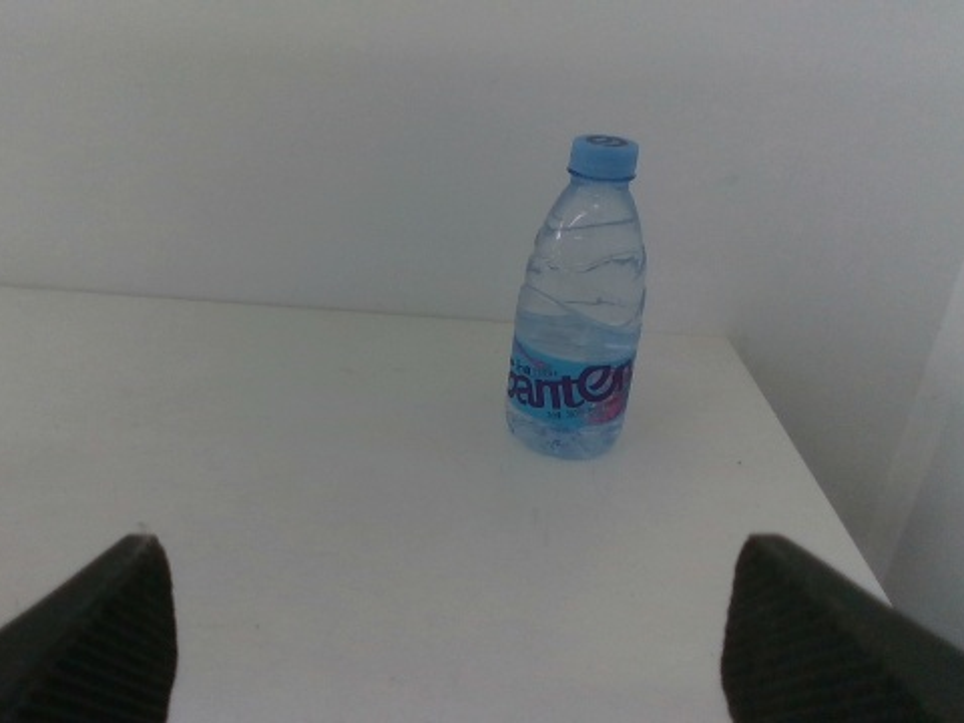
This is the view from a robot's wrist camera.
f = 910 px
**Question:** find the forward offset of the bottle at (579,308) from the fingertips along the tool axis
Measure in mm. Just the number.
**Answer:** 328

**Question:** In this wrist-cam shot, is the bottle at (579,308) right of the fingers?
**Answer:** yes

